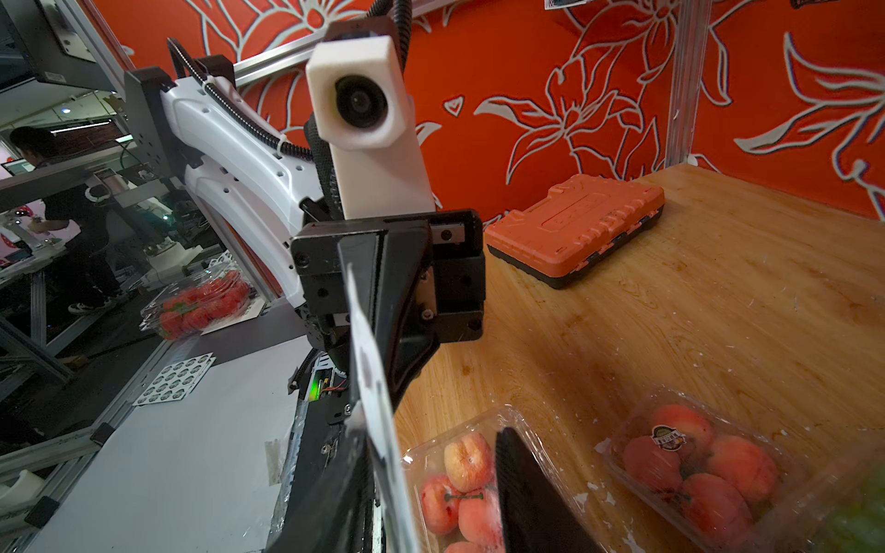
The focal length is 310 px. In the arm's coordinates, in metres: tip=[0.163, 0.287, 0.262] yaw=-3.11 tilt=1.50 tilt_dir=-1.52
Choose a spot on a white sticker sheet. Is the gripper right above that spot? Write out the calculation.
White sticker sheet: pixel (373, 383)
Where the gripper would land: below the image
Offset right in the image ≈ -0.011 m
Offset up in the image ≈ 0.003 m
Image right, in the arm's axes = (cos(yaw), sin(yaw)) = (cos(-3.11), sin(-3.11)) = (-1.000, -0.032)
Image up, in the arm's axes = (-sin(yaw), cos(yaw)) = (0.032, -1.000)
Move = offset right × image right + offset up × image up = -0.011 × (-1.000, -0.032) + 0.003 × (0.032, -1.000) = (0.011, -0.003) m
Goal = tip + move = (0.163, 0.287) + (0.011, -0.003) = (0.174, 0.284) m
Distance to move = √(0.011² + (-0.003)²) = 0.011 m
Lined up (within 0.02 m)? 0.011 < 0.02, so yes
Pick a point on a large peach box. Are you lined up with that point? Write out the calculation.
Large peach box: pixel (459, 484)
Where the gripper would land: below the image
Offset right in the image ≈ -0.032 m
Offset up in the image ≈ 0.082 m
Image right, in the arm's axes = (cos(yaw), sin(yaw)) = (cos(-3.11), sin(-3.11)) = (-1.000, -0.032)
Image up, in the arm's axes = (-sin(yaw), cos(yaw)) = (0.032, -1.000)
Move = offset right × image right + offset up × image up = -0.032 × (-1.000, -0.032) + 0.082 × (0.032, -1.000) = (0.035, -0.081) m
Goal = tip + move = (0.163, 0.287) + (0.035, -0.081) = (0.198, 0.206) m
Distance to move = √(0.035² + (-0.081)²) = 0.088 m
Lined up (within 0.02 m)? 0.088 ≥ 0.02, so no
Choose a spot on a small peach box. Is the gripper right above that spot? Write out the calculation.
Small peach box: pixel (693, 473)
Where the gripper would land: below the image
Offset right in the image ≈ 0.152 m
Offset up in the image ≈ 0.079 m
Image right, in the arm's axes = (cos(yaw), sin(yaw)) = (cos(-3.11), sin(-3.11)) = (-1.000, -0.032)
Image up, in the arm's axes = (-sin(yaw), cos(yaw)) = (0.032, -1.000)
Move = offset right × image right + offset up × image up = 0.152 × (-1.000, -0.032) + 0.079 × (0.032, -1.000) = (-0.149, -0.084) m
Goal = tip + move = (0.163, 0.287) + (-0.149, -0.084) = (0.014, 0.203) m
Distance to move = √((-0.149)² + (-0.084)²) = 0.171 m
Lined up (within 0.02 m)? 0.171 ≥ 0.02, so no
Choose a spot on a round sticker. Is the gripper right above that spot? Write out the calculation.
Round sticker: pixel (667, 438)
Where the gripper would land: below the image
Offset right in the image ≈ 0.145 m
Offset up in the image ≈ 0.102 m
Image right, in the arm's axes = (cos(yaw), sin(yaw)) = (cos(-3.11), sin(-3.11)) = (-1.000, -0.032)
Image up, in the arm's axes = (-sin(yaw), cos(yaw)) = (0.032, -1.000)
Move = offset right × image right + offset up × image up = 0.145 × (-1.000, -0.032) + 0.102 × (0.032, -1.000) = (-0.142, -0.107) m
Goal = tip + move = (0.163, 0.287) + (-0.142, -0.107) = (0.021, 0.180) m
Distance to move = √((-0.142)² + (-0.107)²) = 0.178 m
Lined up (within 0.02 m)? 0.178 ≥ 0.02, so no
